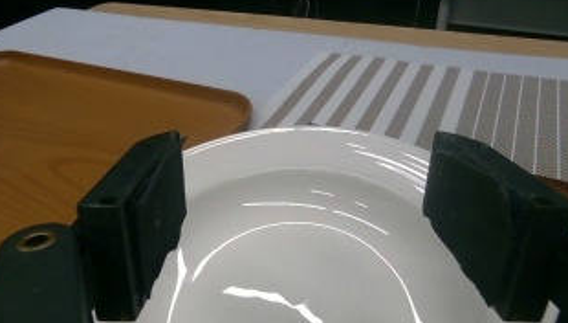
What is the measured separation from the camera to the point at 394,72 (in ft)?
1.20

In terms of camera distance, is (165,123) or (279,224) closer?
(279,224)

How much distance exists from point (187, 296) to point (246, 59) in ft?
0.93

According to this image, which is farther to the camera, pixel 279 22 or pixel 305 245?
pixel 279 22

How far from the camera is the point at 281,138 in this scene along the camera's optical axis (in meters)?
0.24

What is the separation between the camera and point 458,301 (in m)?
0.17

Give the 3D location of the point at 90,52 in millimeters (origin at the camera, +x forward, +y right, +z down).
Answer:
(472, -235, -132)

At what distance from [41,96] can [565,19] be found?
67.87 inches

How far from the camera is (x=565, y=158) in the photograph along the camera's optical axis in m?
0.26

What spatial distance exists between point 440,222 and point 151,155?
69 millimetres

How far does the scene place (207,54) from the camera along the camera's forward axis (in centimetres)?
43.6

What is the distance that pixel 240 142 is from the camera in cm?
23.9

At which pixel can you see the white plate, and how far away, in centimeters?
[299, 232], 21.2 centimeters

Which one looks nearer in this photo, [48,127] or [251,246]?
[251,246]

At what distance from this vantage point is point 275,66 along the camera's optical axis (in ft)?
1.30

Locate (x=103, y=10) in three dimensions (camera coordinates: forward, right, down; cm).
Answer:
(65.0, -30.3, -25.4)

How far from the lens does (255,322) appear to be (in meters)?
0.18

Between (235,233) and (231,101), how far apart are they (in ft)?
0.49
